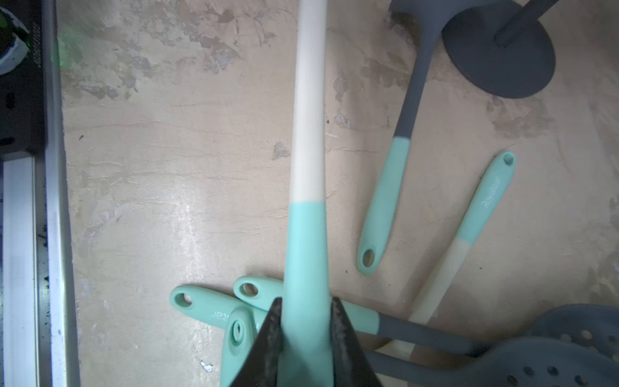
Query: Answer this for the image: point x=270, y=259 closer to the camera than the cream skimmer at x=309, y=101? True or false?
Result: False
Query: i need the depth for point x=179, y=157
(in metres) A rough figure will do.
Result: 0.19
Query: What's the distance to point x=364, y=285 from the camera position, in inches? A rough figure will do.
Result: 7
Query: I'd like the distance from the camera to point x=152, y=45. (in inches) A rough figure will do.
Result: 9
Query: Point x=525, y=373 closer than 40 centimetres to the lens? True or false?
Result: True
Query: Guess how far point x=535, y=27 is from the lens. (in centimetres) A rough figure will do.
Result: 27
